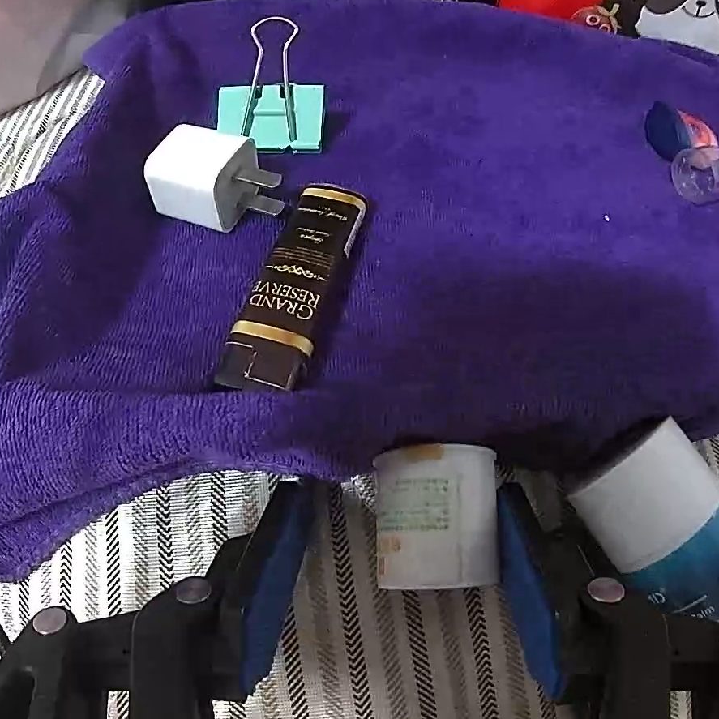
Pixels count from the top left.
In a coordinate system for this image where y increases upward, would the small white bottle at x=437, y=519 get a higher y value than the mint binder clip?
no
Turn the photo upside down with a half-turn. Is the small white bottle at x=437, y=519 then to the left or right of the white charger plug?
left
To carry something from the mint binder clip over to the small white bottle at x=437, y=519, which direction in the camera image does the arm travel, right or left?
right
